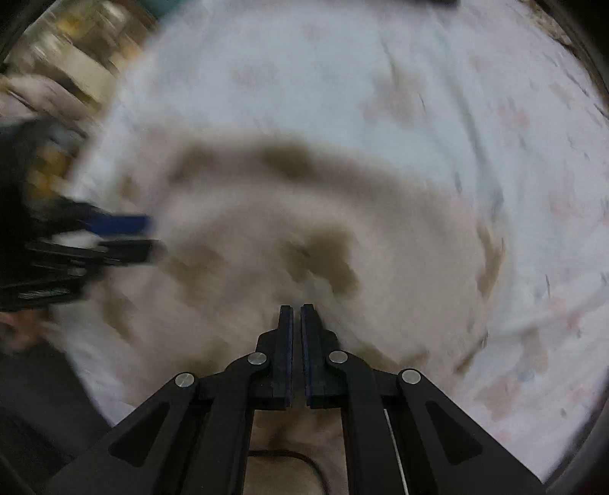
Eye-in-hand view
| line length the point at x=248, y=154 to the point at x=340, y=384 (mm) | 149 |
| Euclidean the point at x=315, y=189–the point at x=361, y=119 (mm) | 66 |
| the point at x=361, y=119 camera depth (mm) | 142 |
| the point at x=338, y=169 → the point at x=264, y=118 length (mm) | 78 |
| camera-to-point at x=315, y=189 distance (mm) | 136 |
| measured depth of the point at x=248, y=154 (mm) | 153 |
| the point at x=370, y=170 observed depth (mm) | 131 |
